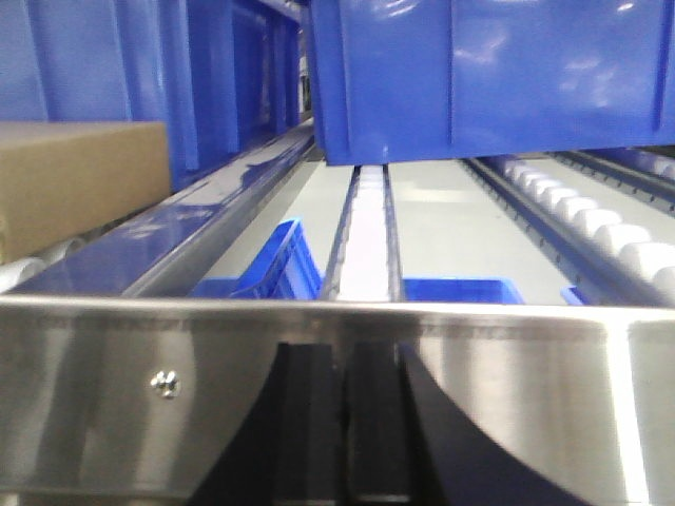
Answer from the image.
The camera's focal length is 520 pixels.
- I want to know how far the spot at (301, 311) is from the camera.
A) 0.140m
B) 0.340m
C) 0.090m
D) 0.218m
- A
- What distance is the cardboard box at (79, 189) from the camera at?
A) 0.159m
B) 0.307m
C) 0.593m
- B
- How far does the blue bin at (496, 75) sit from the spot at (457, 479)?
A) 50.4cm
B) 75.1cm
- A
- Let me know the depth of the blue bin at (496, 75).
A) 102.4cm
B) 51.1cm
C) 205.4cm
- B
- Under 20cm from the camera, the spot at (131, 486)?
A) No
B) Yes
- B
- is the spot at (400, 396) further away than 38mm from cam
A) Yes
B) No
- A
